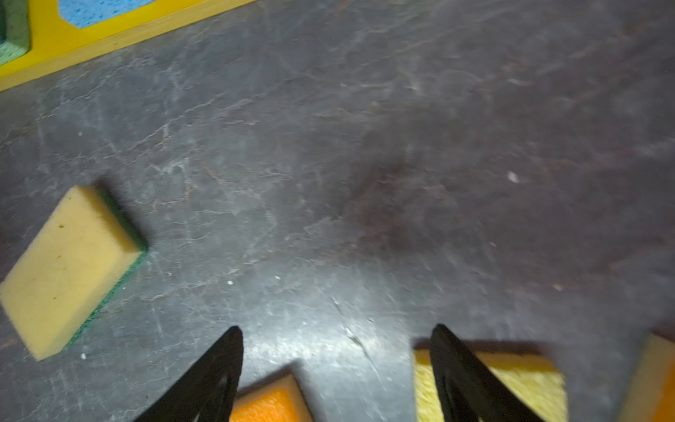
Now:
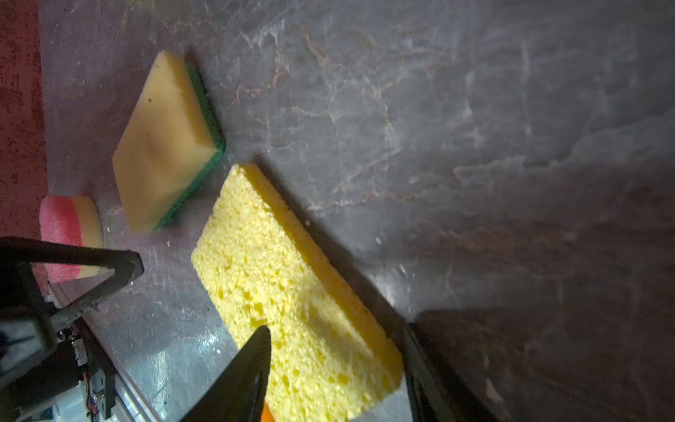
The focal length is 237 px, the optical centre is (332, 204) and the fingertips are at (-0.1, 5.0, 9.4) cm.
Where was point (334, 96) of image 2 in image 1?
[233, 200]
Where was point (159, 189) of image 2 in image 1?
[76, 302]
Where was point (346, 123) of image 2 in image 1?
[244, 215]
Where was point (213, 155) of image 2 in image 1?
[138, 257]
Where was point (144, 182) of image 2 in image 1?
[56, 301]
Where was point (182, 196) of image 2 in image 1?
[103, 301]
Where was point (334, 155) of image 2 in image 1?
[239, 235]
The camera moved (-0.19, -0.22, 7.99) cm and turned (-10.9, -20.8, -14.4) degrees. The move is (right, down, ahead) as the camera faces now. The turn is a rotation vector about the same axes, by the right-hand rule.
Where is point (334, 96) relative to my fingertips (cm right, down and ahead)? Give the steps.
Same point in image 1: (233, 200)
Lens distortion: small, but non-square pixels can throw off triangulation
Depth ≈ 10.8 cm
Right of the camera ≈ 0.1 cm
Down from the camera ≈ -4.6 cm
Offset = (right, down, depth) - fingertips = (0.1, -4.6, 10.8) - (-0.1, 5.0, 9.4) = (0.2, -9.6, 1.4) cm
If I closed now, would that point be between the fingertips? no
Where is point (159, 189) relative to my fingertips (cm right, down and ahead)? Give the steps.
Same point in image 1: (76, 302)
Lens distortion: small
With the camera's turn undone = (76, 302) rotated by (10.9, 20.8, 14.4) degrees = (212, 197)
Parallax in x = 212 - 159 = 53 px
Pixels from centre = 212 - 332 = -120 px
Depth = (focal length × move right - pixels from centre × move ahead) / parallax = (237 × (-0.19) - (-120) × 7.99) / 53 = (-45.03 - (-958.8)) / 53 = 913.77 / 53 = 17.2 cm
Right of the camera ≈ -12.7 cm
Down from the camera ≈ -1.0 cm
Offset = (right, down, depth) - fingertips = (-12.7, -1.0, 17.2) - (-0.1, 5.0, 9.4) = (-12.6, -6.0, 7.8) cm
If I closed now, would that point be between the fingertips? no
